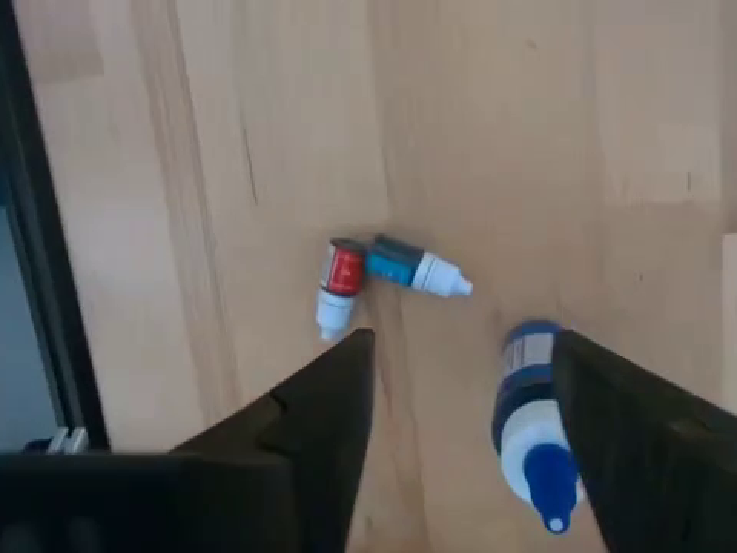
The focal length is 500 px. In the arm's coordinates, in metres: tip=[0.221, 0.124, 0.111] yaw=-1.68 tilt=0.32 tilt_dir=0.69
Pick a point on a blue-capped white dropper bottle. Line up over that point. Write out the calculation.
Blue-capped white dropper bottle: pixel (538, 463)
Going straight down, the gripper lands at: (510, 281)
Error right in the picture ≈ 0.015 m
Error up in the picture ≈ -0.036 m
Picture right, in the arm's axes = (cos(yaw), sin(yaw)) = (cos(-1.68), sin(-1.68)) = (-0.109, -0.994)
Picture up, in the arm's axes = (-sin(yaw), cos(yaw)) = (0.994, -0.109)
Move = error right · picture right + error up · picture up = 0.015 · (-0.109, -0.994) + (-0.036) · (0.994, -0.109) = (-0.037, -0.011) m
Goal = tip + move = (0.221, 0.124) + (-0.037, -0.011) = (0.184, 0.113) m
Length of the move = √((-0.037)² + (-0.011)²) = 0.039 m
Lined up before moving (within 0.02 m)? 0.039 ≥ 0.02, so no
